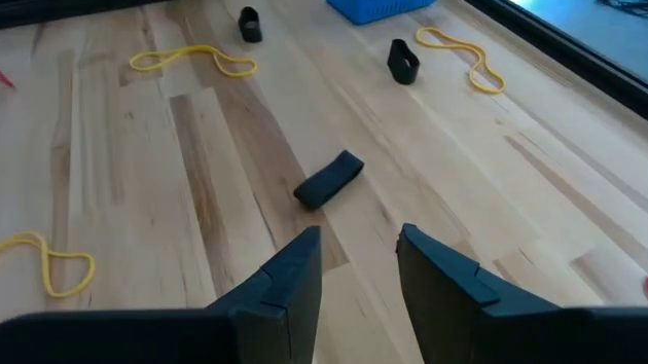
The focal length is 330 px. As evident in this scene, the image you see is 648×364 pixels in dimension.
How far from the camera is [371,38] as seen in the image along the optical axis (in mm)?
397

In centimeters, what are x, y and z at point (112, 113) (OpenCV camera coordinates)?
(-20.2, -6.5, 32.1)

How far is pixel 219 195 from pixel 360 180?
0.111 m

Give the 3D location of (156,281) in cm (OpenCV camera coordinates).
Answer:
(-10.9, 6.5, 22.0)

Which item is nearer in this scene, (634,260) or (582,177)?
(634,260)

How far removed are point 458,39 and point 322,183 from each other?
0.911 feet

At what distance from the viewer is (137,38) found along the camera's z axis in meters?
0.405

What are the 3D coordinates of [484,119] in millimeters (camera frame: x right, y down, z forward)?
(152, -59, 309)

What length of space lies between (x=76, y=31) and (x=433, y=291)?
52.0 centimetres

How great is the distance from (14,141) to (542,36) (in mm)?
545

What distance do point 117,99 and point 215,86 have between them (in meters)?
0.096

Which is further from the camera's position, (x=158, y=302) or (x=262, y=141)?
(x=262, y=141)

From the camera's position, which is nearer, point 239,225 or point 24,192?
point 239,225

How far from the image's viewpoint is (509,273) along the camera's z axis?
21.9cm

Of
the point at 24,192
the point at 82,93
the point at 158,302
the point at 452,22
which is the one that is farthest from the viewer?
the point at 452,22

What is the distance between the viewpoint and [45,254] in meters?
0.231

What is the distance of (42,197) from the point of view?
26.2cm

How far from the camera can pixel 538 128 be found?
0.301 metres

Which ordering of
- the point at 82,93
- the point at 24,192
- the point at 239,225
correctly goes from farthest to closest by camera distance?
the point at 82,93, the point at 24,192, the point at 239,225

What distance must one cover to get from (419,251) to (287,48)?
0.354 meters

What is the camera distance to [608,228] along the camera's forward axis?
0.776 ft

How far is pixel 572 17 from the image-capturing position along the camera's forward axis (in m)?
2.083

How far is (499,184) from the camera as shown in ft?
0.863
